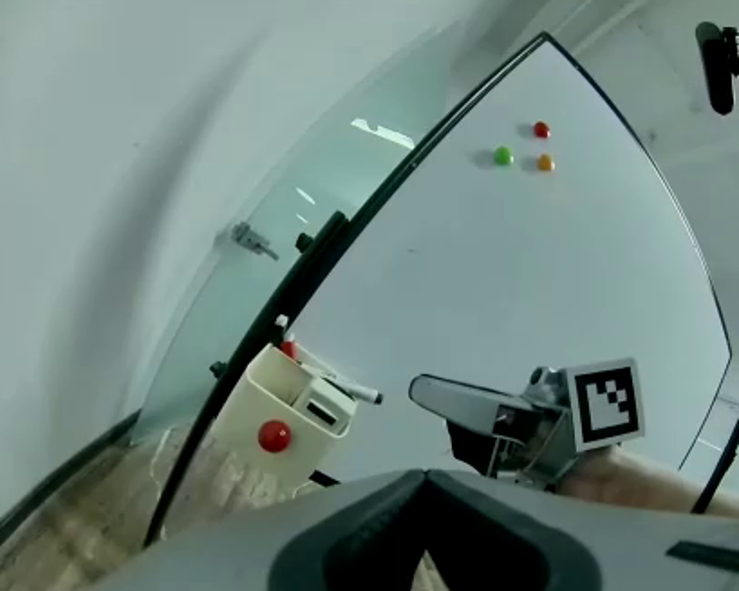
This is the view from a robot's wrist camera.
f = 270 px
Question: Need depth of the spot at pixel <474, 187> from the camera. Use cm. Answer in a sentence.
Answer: The distance between the lens and the spot at pixel <474, 187> is 36.1 centimetres.

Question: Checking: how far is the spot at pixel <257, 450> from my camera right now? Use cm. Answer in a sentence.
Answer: The distance from the camera to the spot at pixel <257, 450> is 24.2 centimetres.

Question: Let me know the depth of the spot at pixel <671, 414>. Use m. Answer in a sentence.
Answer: The camera sees the spot at pixel <671, 414> at a depth of 0.398 metres.

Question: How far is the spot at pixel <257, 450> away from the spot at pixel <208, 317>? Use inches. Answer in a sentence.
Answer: Measured point to point, the spot at pixel <257, 450> and the spot at pixel <208, 317> are 38.7 inches apart.

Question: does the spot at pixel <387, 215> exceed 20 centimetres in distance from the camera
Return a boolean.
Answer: True

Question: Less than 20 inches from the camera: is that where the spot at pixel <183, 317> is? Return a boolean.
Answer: False

